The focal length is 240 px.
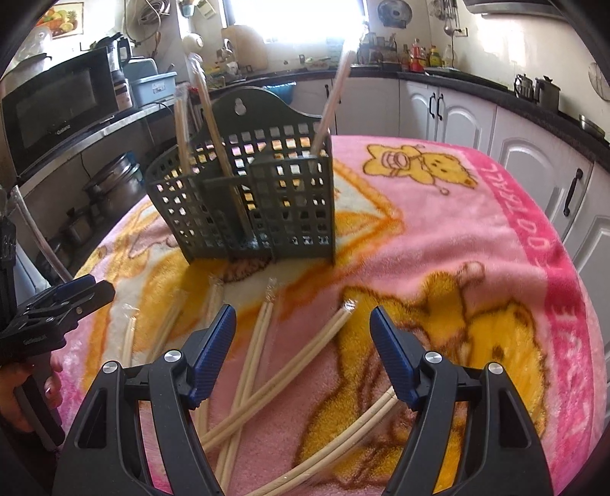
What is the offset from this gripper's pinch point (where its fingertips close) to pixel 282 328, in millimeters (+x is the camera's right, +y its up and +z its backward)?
(-18, -25, -51)

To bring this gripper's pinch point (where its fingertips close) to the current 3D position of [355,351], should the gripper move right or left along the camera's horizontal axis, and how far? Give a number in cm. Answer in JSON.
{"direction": "right", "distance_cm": 3.7}

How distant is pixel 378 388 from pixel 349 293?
0.085 m

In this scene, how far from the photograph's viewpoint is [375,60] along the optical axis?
4.027 ft

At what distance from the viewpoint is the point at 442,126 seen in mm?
796

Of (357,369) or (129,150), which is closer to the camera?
(357,369)

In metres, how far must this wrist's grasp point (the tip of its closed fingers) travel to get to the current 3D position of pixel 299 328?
0.055

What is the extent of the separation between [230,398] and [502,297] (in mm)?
247

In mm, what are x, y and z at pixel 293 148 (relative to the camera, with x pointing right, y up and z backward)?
(-9, 102, -219)

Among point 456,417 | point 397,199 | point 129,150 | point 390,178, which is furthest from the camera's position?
point 129,150

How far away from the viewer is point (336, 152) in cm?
43.0

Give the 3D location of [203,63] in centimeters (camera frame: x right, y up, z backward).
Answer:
(-77.3, 145.7, -126.4)

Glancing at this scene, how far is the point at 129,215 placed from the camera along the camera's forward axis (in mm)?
389

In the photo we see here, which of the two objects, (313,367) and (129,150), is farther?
(129,150)

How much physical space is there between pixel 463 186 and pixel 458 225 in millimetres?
120

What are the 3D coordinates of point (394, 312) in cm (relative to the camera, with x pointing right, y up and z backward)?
(7.3, -4.9, -17.3)

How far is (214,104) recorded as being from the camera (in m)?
0.193

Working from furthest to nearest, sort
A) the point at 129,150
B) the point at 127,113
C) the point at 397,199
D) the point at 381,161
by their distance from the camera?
the point at 129,150, the point at 127,113, the point at 381,161, the point at 397,199

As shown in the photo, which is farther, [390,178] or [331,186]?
[390,178]

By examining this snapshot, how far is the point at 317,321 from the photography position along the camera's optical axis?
18.0 cm

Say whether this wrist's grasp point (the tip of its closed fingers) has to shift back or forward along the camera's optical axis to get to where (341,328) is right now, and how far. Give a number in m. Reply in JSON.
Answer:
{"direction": "forward", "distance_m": 0.044}

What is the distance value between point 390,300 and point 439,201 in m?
0.184

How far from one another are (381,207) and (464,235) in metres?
0.110

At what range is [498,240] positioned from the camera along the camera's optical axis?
208mm

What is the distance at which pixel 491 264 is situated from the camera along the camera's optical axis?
173mm

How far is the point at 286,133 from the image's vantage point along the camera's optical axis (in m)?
0.210

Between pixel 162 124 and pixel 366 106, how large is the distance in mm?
1304
